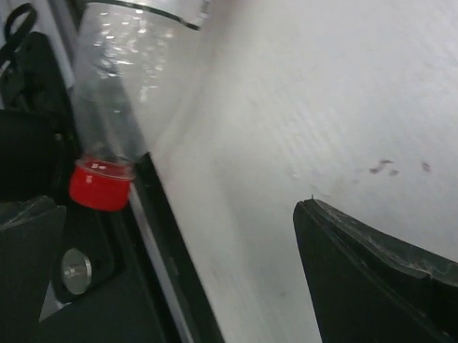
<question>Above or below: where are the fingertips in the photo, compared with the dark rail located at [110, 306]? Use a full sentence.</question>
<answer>The fingertips appear above the dark rail located at [110, 306] in the photo.</answer>
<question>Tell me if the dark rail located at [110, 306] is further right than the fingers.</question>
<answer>No.</answer>
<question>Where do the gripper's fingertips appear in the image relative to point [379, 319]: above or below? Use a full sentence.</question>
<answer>In the image, the gripper's fingertips are above point [379, 319].</answer>
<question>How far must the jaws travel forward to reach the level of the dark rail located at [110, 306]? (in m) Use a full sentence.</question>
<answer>The approach-axis offset between the TCP and the dark rail located at [110, 306] is 0.009 m.</answer>
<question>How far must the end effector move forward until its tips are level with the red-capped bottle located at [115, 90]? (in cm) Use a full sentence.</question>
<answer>In the gripper's forward direction, the gap from the tips to the red-capped bottle located at [115, 90] measures 6.8 cm.</answer>
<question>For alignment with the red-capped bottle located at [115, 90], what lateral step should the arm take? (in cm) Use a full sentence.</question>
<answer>Taken left-right from the claw, the red-capped bottle located at [115, 90] is located 3.1 cm left.</answer>
